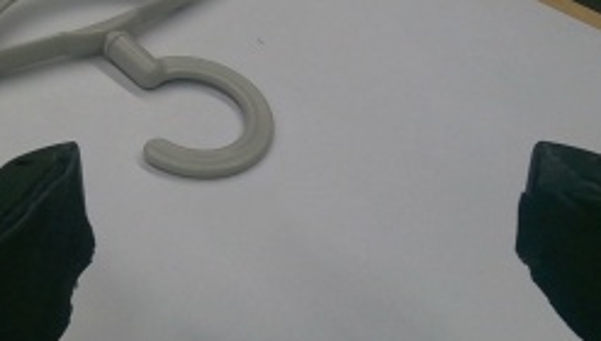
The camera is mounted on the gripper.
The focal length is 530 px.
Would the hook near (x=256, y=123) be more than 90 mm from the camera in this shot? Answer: yes
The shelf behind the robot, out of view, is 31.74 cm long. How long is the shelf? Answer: 31.74 cm
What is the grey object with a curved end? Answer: Hanger
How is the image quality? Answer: Dim, soft and a bit grainy
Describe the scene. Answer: A grey plastic clothes hanger lies on a plain pale surface, with only its hook and part of its frame in view at the upper left. Two dark gripper fingers reach in from the left and right edges. A tan edge shows in the top right corner.
